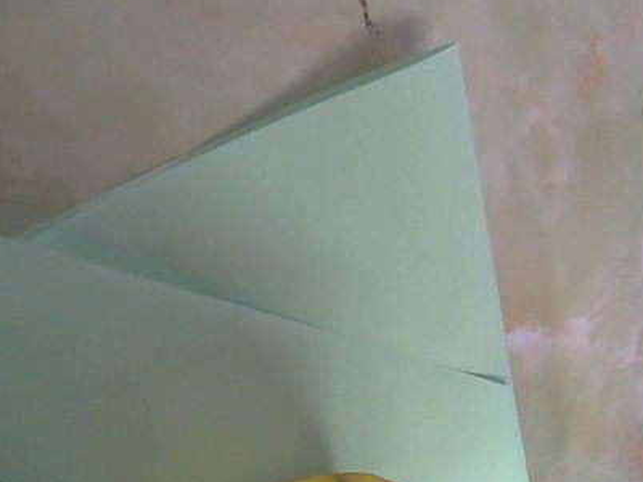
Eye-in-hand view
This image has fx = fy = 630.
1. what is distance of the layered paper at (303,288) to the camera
about 8.5 centimeters
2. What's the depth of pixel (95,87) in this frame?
about 6.5 centimeters
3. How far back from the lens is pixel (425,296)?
about 10.1 centimeters
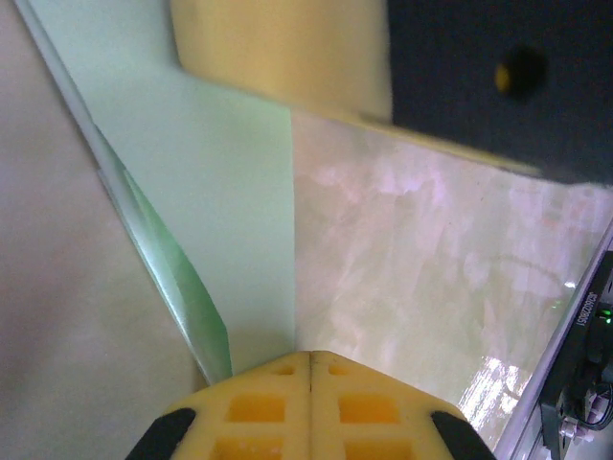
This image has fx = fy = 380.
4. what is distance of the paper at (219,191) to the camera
about 7.5 centimeters
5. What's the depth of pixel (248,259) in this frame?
about 8.2 centimeters
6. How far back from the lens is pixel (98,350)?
about 6.3 centimeters
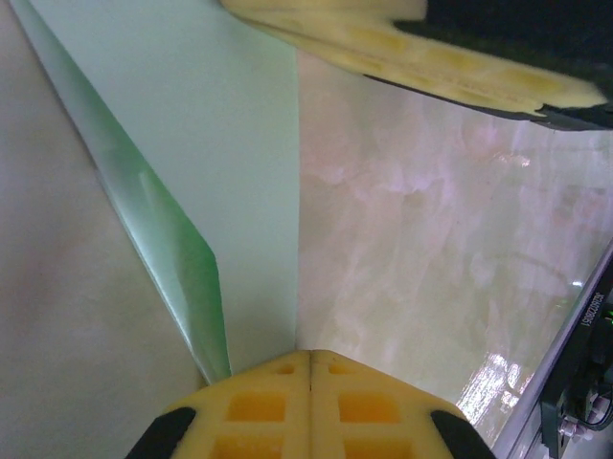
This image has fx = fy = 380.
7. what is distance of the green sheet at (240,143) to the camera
about 7.5 centimeters
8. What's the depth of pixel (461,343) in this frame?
about 15.7 centimeters
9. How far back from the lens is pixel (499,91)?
about 6.0 centimeters
